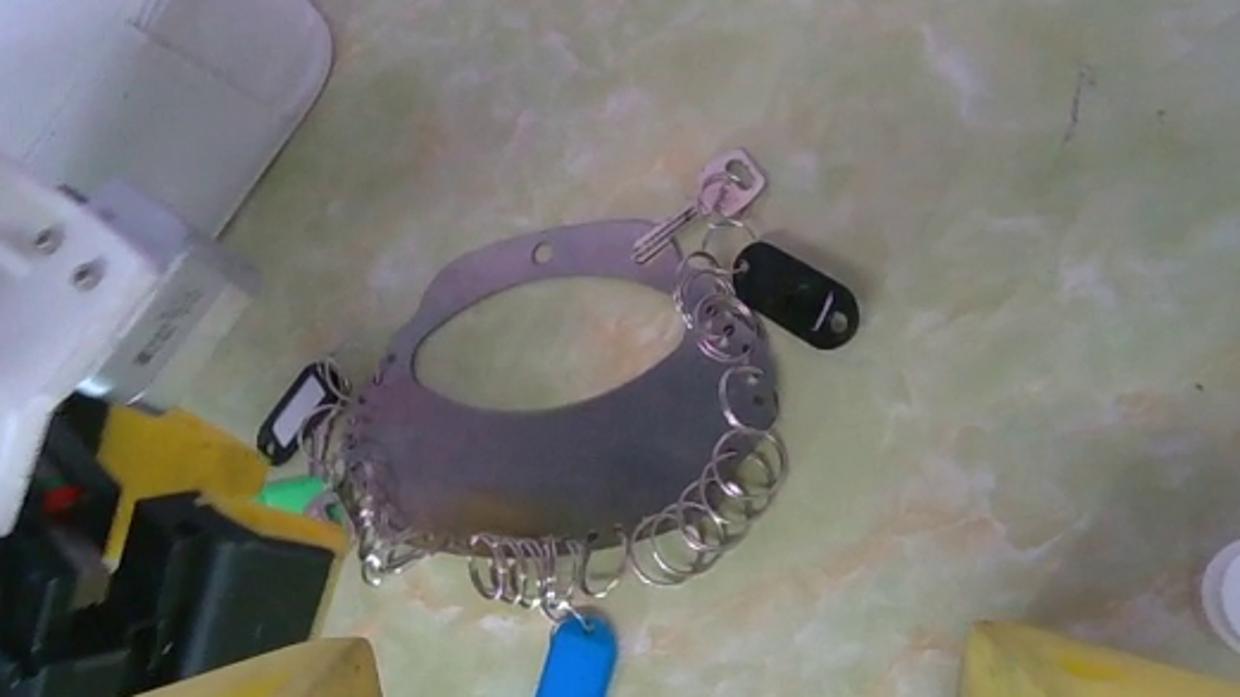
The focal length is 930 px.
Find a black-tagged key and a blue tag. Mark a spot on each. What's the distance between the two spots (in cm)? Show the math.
Black-tagged key: at (779, 286), depth ≈ 30.2 cm
Blue tag: at (584, 645), depth ≈ 29.4 cm
Offset across the image ≈ 13.1 cm
Depth offset = 30.2 - 29.4 = 0.8 cm
Total distance = sqrt(offset across the image^2 + depth offset^2) = sqrt(13.1^2 + 0.8^2) = 13.1 cm
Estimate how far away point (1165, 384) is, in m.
0.253
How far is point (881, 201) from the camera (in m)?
0.301
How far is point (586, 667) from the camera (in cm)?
29.1
